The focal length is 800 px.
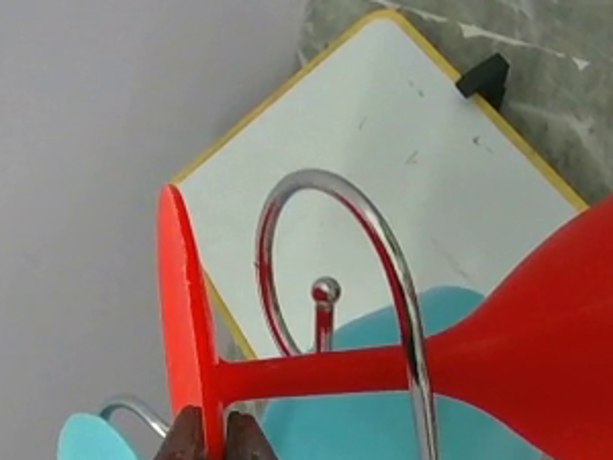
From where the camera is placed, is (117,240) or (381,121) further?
(117,240)

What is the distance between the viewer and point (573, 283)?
146 millimetres

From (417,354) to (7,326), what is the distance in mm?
523

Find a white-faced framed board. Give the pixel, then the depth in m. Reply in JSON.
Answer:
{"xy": [395, 135], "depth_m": 0.525}

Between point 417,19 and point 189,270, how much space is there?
1.540 ft

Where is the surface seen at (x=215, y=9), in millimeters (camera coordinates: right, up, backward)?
(-69, 163, -613)

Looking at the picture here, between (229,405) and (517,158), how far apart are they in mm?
381

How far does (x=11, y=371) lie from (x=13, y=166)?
17.2 cm

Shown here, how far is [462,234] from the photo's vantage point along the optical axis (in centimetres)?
48.3

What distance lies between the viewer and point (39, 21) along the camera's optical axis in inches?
20.85

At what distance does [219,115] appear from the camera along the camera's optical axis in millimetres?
653

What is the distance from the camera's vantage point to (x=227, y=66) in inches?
25.21

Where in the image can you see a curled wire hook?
[405, 297]

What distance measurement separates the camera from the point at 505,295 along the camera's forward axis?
15.1 centimetres

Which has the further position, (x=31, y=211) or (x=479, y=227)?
(x=31, y=211)

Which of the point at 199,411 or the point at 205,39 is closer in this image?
the point at 199,411

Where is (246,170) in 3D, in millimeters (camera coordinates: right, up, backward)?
(-43, 40, -560)

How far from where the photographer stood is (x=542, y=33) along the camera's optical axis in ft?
1.66

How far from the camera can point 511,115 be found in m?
0.52
